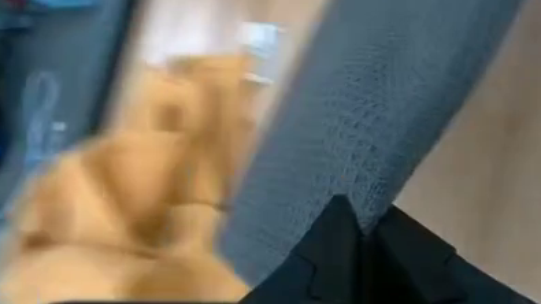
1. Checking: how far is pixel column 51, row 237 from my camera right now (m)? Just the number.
0.404
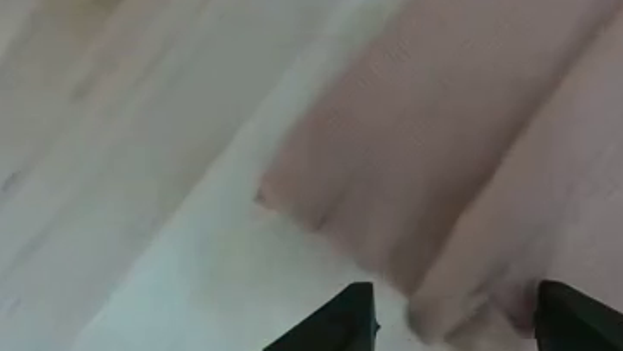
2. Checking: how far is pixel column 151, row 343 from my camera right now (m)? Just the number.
0.127
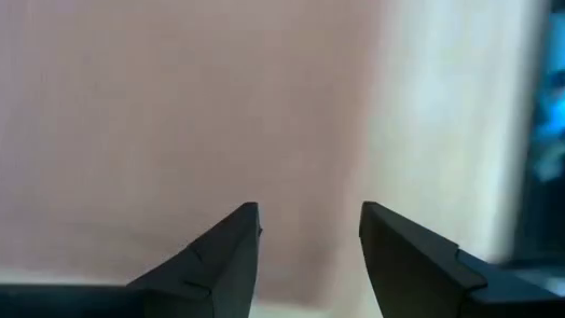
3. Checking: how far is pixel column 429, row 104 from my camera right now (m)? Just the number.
0.160
